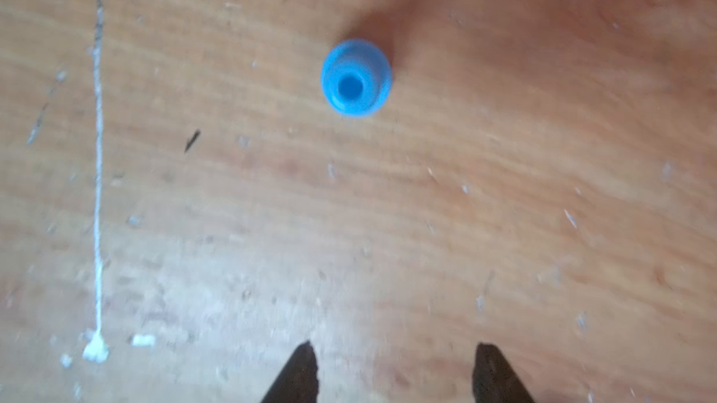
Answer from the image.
In this image, how far are the gripper's fingertips from the round blue plastic cap at 357,75?
[1] 0.076 m
[2] 0.126 m
1
